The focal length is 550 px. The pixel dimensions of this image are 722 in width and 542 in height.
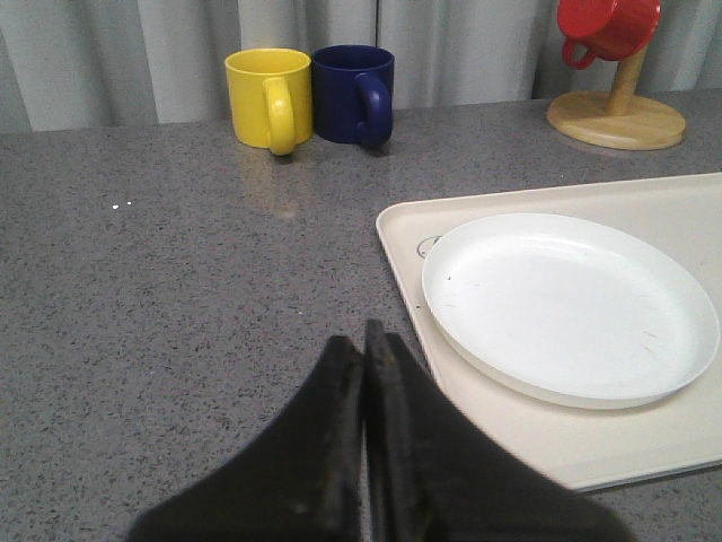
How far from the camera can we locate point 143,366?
33.7cm

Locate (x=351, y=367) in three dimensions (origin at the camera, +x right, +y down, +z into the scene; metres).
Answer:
(-0.002, 0.022, 0.102)

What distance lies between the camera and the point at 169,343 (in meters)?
0.35

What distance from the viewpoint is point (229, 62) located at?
0.58 meters

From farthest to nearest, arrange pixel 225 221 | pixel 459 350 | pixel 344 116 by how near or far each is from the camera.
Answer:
pixel 344 116
pixel 225 221
pixel 459 350

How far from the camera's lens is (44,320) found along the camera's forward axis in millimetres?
371

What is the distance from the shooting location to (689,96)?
2.348 feet

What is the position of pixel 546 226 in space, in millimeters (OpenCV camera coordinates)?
(146, -15, 439)

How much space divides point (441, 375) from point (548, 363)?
0.07 metres

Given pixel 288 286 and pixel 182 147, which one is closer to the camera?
pixel 288 286

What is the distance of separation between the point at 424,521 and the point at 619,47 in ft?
1.90

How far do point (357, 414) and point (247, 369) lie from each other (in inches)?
9.87

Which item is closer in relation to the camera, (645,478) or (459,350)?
(645,478)

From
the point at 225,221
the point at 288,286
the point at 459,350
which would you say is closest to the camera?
the point at 459,350

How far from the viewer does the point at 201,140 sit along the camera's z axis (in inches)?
23.68

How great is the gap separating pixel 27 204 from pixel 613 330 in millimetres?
483

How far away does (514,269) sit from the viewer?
1.353ft

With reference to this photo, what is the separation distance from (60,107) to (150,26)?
0.14 metres

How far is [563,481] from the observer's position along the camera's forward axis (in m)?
0.28

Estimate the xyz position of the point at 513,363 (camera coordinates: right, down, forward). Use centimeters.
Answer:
(9.2, 7.1, 33.7)

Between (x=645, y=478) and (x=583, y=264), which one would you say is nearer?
(x=645, y=478)

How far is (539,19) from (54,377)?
0.61 meters

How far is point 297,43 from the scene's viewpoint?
2.071 feet
